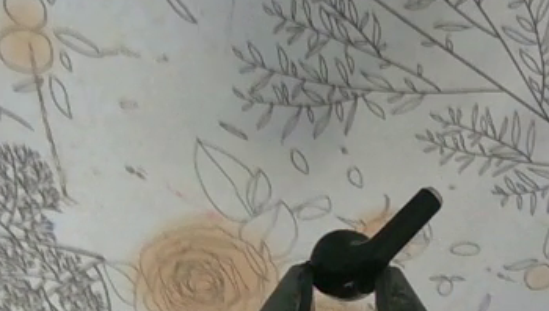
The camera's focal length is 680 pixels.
is the camera less than 4 in away from point column 140, row 157
no
Less than 13 in from the camera: is that where point column 163, row 143 is?
yes
What distance separates point column 124, row 211 from the camera?
about 7.3 in
